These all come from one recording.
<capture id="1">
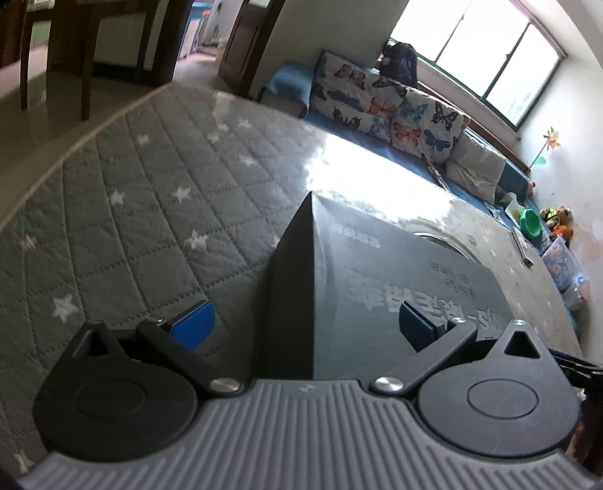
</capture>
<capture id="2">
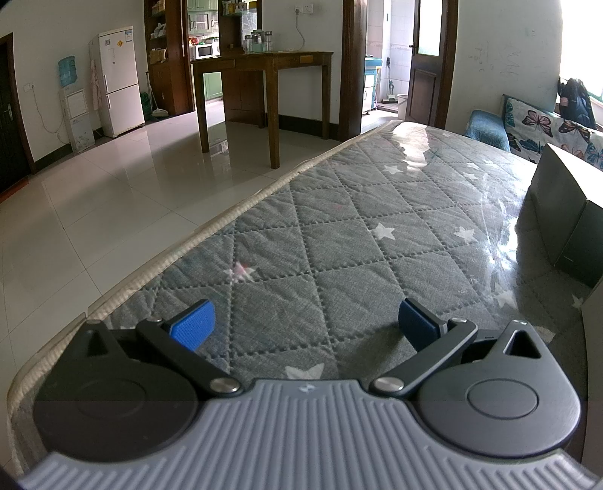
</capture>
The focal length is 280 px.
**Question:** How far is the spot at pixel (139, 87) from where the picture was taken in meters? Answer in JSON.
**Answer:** {"estimate_m": 3.05}

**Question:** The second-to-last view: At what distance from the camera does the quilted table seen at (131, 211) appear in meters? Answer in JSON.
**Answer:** {"estimate_m": 0.25}

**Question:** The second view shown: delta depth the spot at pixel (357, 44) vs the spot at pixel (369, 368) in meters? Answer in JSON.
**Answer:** {"estimate_m": 1.71}

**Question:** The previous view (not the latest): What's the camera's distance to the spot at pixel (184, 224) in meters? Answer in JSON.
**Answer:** {"estimate_m": 0.27}

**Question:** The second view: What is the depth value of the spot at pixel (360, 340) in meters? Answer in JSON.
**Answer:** {"estimate_m": 0.14}

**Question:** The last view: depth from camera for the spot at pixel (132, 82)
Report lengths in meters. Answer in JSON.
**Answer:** {"estimate_m": 2.62}

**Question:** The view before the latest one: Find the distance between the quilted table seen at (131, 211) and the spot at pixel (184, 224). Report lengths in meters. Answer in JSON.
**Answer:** {"estimate_m": 0.06}

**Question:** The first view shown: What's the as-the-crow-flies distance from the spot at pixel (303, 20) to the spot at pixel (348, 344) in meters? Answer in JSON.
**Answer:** {"estimate_m": 2.08}

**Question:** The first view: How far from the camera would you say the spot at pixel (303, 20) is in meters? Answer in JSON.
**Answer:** {"estimate_m": 1.53}

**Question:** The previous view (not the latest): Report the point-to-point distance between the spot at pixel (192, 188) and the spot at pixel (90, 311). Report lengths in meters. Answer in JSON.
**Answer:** {"estimate_m": 0.18}

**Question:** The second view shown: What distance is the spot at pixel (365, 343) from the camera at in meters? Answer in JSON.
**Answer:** {"estimate_m": 0.14}

